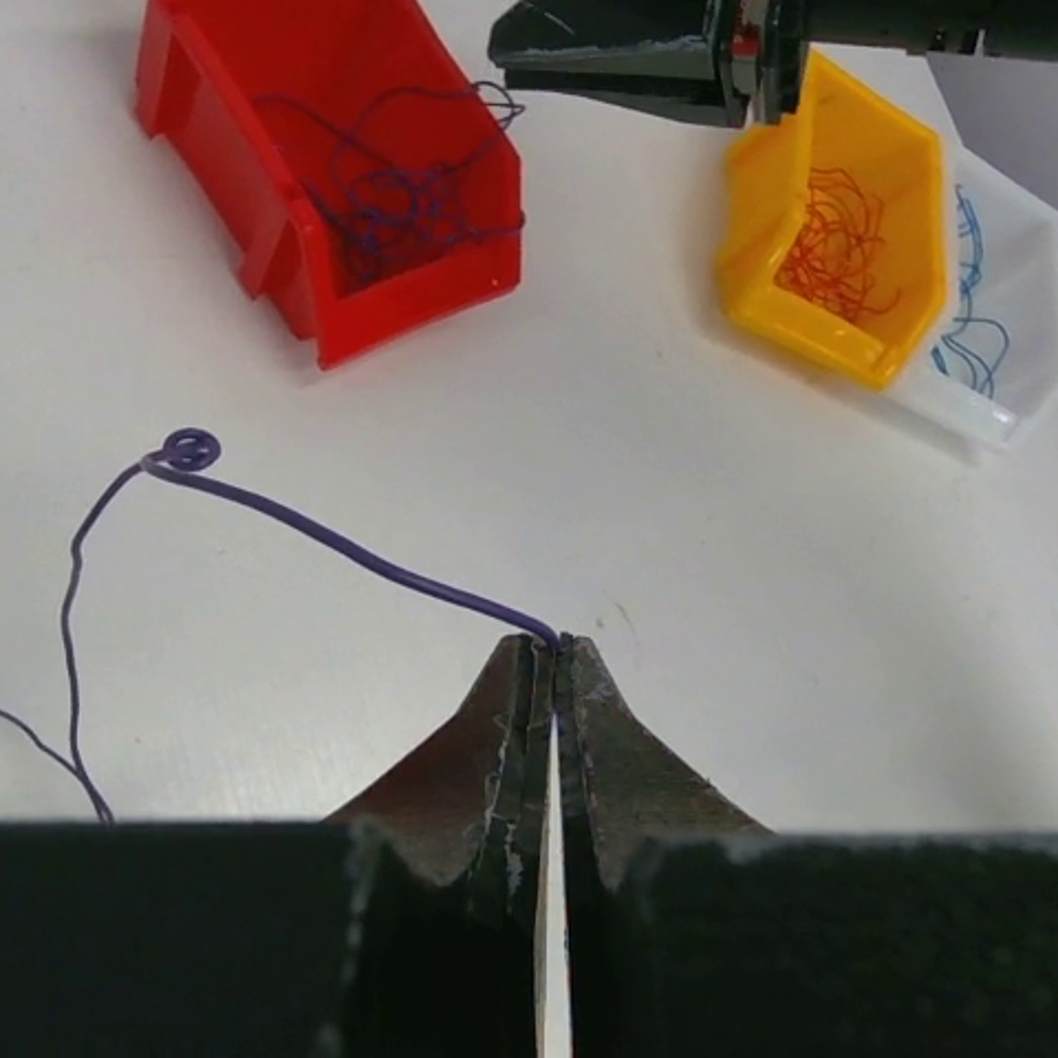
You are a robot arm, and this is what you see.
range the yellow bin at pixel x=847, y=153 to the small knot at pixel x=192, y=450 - 47.6 centimetres
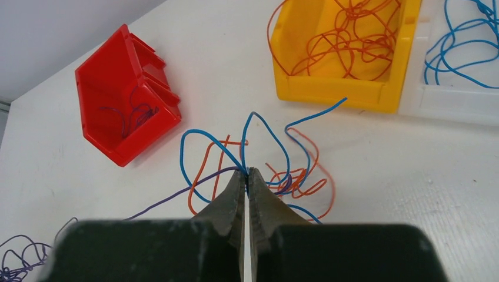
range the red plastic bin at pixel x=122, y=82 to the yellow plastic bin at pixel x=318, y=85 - 35.7 centimetres
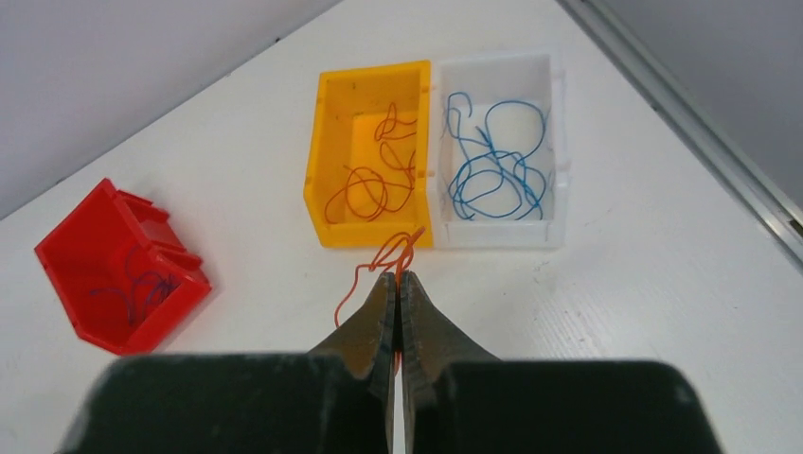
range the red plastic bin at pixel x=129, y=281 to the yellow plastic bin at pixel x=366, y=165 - 34.1 centimetres
